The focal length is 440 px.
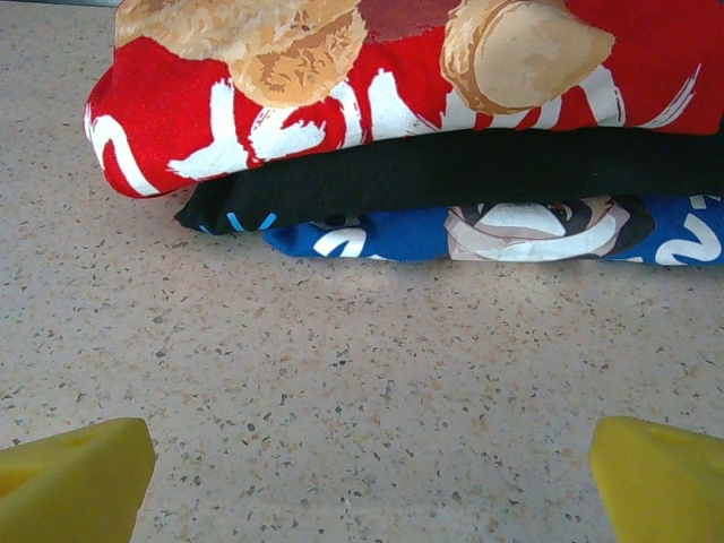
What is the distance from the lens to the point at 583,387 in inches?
7.11

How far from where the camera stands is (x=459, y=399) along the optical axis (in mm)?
174

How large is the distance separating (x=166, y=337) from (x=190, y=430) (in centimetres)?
4.3

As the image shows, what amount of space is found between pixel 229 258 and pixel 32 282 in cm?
8.8

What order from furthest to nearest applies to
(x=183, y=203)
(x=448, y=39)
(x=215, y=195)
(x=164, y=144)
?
(x=183, y=203), (x=215, y=195), (x=164, y=144), (x=448, y=39)

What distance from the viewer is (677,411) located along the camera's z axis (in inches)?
6.92

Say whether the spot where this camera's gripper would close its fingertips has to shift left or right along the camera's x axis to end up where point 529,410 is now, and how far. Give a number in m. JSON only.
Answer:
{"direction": "right", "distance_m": 0.064}

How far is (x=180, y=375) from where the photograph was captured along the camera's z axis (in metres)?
0.175

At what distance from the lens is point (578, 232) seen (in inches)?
7.74

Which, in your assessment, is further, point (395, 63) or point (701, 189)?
point (701, 189)

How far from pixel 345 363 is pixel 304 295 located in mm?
39

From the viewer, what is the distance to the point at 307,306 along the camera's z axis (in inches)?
7.84

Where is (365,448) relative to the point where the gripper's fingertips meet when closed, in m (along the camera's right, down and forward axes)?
(-0.001, 0.028, 0.068)

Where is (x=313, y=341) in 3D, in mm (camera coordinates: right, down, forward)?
(-21, 28, 188)

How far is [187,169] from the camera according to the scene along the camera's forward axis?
0.180 m

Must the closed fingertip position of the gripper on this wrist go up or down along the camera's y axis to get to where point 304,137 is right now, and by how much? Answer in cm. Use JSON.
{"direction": "up", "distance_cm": 8.7}

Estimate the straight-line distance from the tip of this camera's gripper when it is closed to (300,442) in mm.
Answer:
76

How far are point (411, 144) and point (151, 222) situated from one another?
14.0cm

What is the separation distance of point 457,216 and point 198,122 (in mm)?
112

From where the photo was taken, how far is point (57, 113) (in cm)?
28.4

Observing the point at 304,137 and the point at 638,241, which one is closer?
the point at 304,137

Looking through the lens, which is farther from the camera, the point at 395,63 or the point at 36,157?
the point at 36,157

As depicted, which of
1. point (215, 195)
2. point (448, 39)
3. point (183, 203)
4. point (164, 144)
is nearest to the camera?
point (448, 39)

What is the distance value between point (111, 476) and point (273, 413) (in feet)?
0.291

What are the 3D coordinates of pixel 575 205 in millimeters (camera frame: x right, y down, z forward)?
(94, -31, 196)

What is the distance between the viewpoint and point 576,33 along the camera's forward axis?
144 millimetres

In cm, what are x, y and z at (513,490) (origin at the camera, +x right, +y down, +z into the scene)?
(5.2, 7.5, 15.4)
